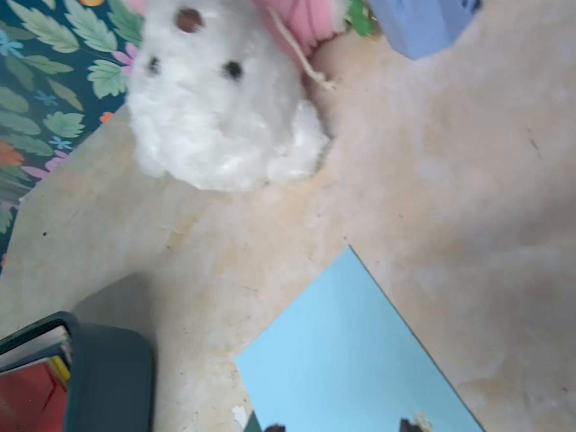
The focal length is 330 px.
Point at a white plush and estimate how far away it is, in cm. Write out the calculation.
Location: (231, 134)
Edge pixels: (127, 97), (298, 71)
Apparent size = √((298 - 127)² + (97 - 71)²) = 173 px
True size ≈ 11.1 cm
Distance = focal length · true size / apparent size = 330 · 11.1 / 173 = 21.2 cm
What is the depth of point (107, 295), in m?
0.372
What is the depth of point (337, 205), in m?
0.224
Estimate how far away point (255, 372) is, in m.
0.225
